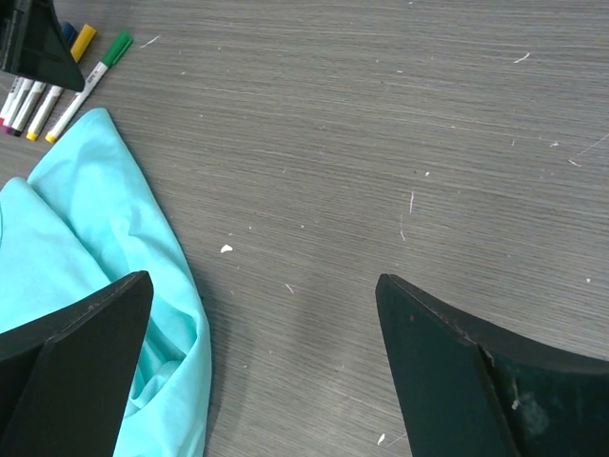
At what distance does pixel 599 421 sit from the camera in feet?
0.183

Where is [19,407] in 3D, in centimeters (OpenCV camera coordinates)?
(-5.1, 3.2, 6.8)

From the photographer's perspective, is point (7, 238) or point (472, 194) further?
point (7, 238)

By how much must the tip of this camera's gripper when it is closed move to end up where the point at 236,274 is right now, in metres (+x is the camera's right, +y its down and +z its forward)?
(-0.041, 0.018, 0.189)

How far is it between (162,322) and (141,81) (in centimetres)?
24.6

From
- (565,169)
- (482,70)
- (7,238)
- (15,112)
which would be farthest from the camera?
(15,112)

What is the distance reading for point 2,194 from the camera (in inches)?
14.32

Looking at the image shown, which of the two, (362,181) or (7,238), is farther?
(7,238)

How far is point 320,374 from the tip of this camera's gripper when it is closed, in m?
0.182

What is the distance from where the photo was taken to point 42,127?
0.422 meters

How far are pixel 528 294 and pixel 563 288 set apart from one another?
0.069 feet

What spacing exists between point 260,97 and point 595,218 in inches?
10.63

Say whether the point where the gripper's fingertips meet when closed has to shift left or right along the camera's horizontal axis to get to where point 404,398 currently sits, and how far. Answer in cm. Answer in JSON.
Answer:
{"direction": "right", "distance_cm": 4.5}

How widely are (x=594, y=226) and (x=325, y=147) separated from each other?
7.65 inches

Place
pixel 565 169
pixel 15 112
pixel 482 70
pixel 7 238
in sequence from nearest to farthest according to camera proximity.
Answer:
pixel 565 169, pixel 482 70, pixel 7 238, pixel 15 112

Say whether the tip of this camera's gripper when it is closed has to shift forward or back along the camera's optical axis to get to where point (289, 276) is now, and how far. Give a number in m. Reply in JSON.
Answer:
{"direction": "forward", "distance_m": 0.178}

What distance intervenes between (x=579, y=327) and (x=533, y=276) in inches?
1.59

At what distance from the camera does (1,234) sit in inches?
14.01

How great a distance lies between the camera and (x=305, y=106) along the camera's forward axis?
0.356 metres

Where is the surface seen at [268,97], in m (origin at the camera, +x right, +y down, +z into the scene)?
(-0.032, -0.117, 0.367)

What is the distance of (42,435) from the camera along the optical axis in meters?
0.075

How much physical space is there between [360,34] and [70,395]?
0.354 m

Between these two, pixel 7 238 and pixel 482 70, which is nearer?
pixel 482 70

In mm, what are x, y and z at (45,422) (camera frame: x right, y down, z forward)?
(-51, 38, 76)

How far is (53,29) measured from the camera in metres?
0.340

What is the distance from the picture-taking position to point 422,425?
0.357 feet

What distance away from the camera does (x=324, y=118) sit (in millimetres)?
350
